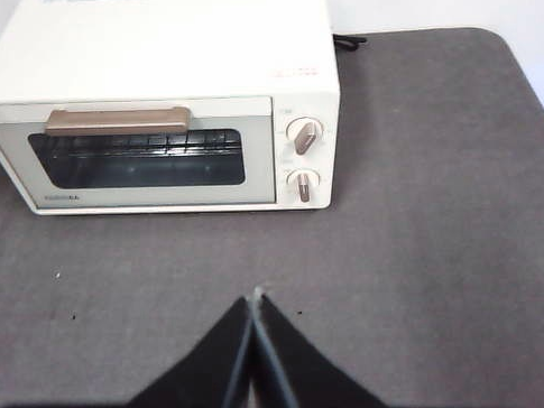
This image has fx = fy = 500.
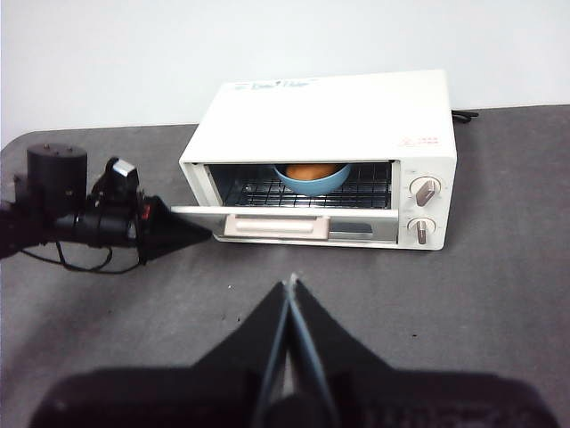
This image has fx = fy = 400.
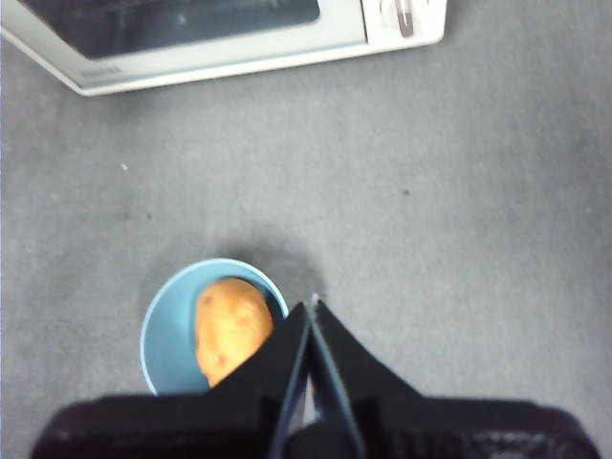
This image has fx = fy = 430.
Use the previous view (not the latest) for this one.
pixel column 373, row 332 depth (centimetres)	55
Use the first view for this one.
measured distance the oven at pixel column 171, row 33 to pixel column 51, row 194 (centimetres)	23
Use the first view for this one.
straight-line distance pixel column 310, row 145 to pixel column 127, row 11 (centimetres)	26
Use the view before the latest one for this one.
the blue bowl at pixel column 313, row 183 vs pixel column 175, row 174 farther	pixel column 175, row 174
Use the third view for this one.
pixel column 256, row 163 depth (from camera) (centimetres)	42
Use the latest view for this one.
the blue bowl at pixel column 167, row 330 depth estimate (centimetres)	35
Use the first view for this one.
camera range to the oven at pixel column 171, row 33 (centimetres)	54
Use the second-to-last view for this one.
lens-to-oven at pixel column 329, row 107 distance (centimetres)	58
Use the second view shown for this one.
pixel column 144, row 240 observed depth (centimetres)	51
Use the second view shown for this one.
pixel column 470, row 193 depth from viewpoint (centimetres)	70
